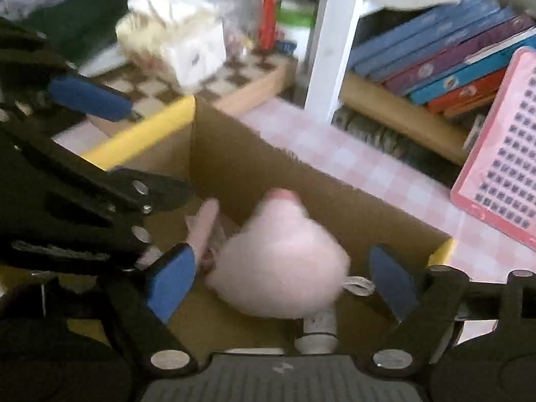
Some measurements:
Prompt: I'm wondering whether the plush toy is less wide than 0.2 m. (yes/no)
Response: Yes

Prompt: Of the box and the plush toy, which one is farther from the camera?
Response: box

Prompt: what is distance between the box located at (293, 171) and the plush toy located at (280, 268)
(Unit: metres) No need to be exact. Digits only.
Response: 0.08

